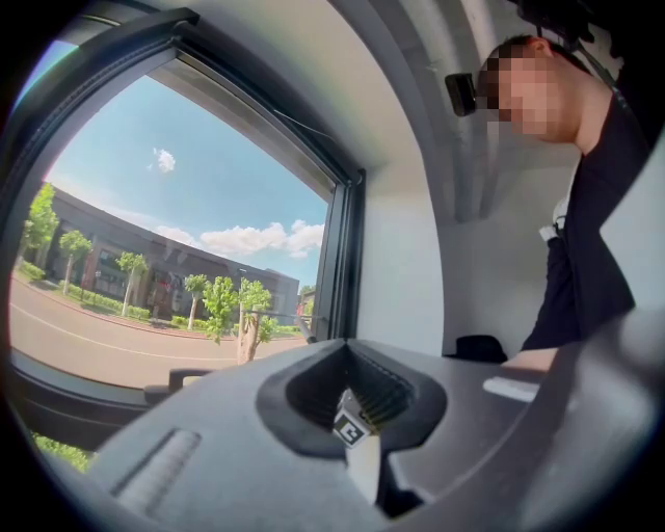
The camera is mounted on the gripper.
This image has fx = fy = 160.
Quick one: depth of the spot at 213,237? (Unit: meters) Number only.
0.338
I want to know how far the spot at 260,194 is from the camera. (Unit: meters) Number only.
0.435
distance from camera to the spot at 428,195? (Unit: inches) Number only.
17.2
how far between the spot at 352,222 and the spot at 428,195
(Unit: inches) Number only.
10.5
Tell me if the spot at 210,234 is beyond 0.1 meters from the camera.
yes
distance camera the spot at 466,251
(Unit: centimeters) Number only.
105.6
